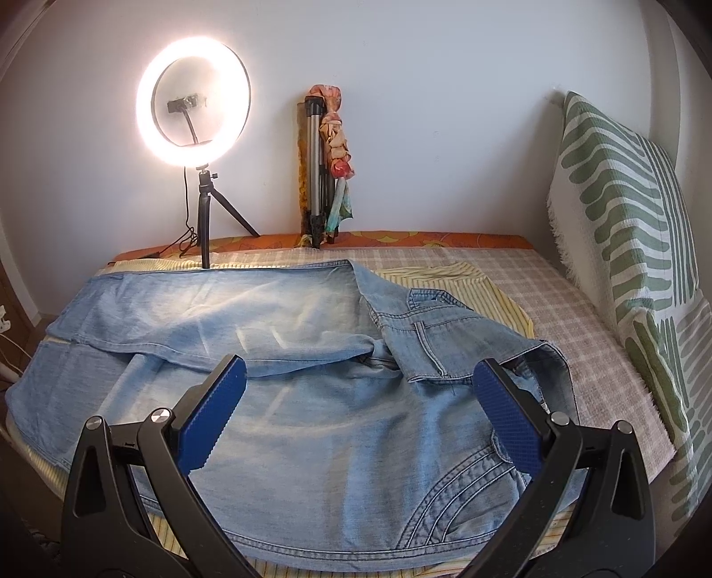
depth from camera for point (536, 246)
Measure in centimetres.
66.8 centimetres

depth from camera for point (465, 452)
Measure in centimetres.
20.5 centimetres

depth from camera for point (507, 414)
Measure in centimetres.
7.5 centimetres

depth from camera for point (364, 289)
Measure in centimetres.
39.3 centimetres

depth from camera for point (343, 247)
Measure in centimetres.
56.1 centimetres

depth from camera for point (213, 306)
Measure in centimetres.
39.2 centimetres

